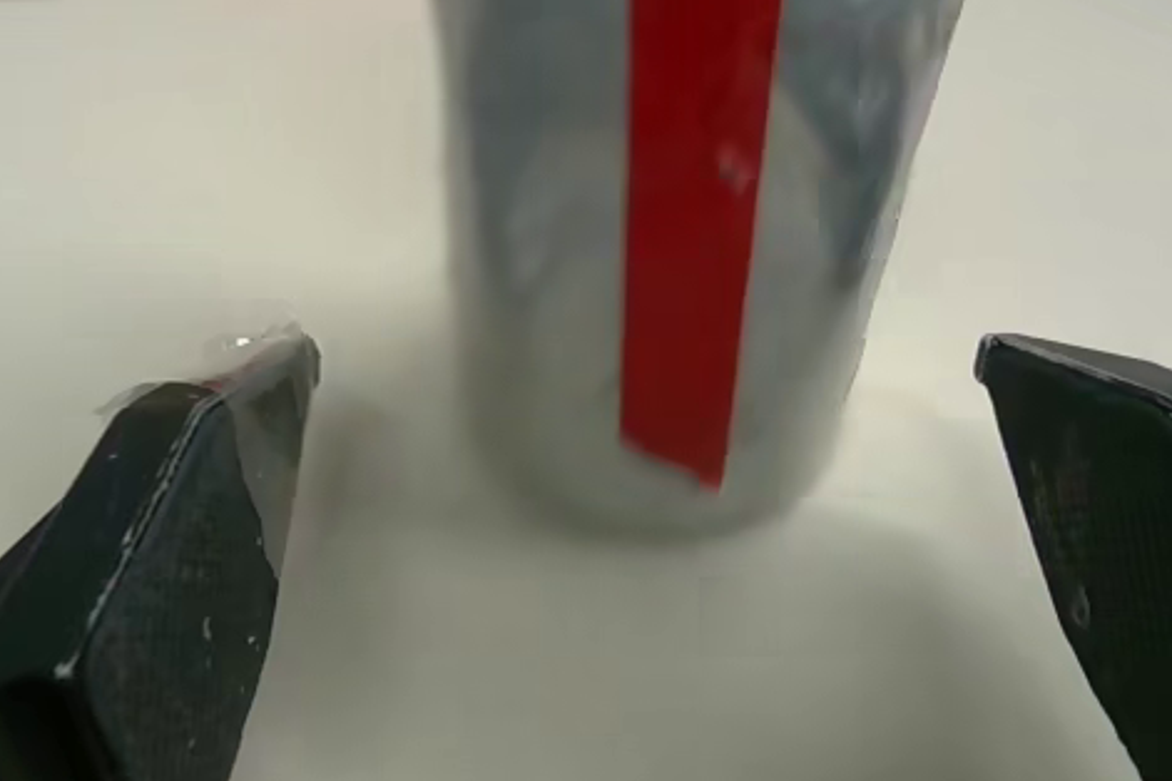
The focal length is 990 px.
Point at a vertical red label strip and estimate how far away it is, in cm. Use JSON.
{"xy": [692, 292], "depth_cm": 8.4}
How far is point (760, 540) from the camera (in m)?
0.111
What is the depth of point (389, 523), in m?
0.113
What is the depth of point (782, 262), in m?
0.084
